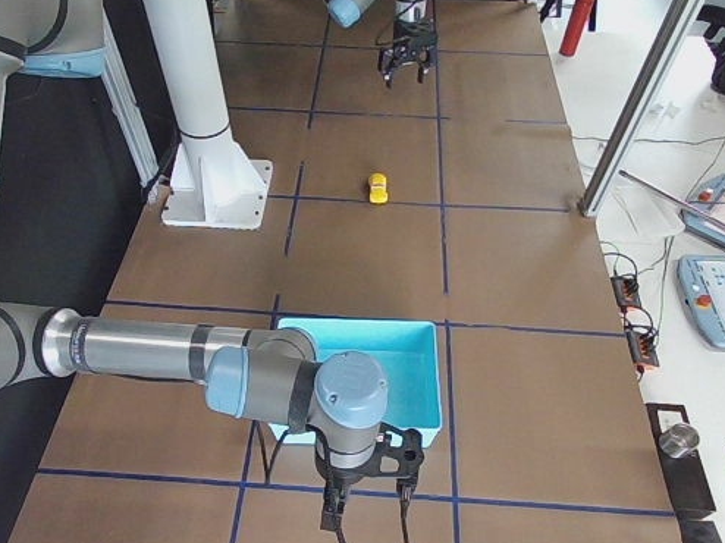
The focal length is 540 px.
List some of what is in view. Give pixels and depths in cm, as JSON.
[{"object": "yellow beetle toy car", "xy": [377, 181], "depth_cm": 147.5}, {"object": "silver metal rod", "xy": [721, 223], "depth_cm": 149.9}, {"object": "aluminium frame post", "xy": [684, 12], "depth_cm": 101.8}, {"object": "silver metal cup", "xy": [675, 441], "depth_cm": 108.3}, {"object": "red fire extinguisher", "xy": [570, 44], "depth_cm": 208.6}]
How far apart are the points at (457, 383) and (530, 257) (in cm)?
42.6
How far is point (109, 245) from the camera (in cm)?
149.5
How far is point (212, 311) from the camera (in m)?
1.259
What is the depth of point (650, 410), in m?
1.140
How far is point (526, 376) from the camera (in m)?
1.159
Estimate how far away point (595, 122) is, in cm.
185.6
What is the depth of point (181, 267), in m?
1.341
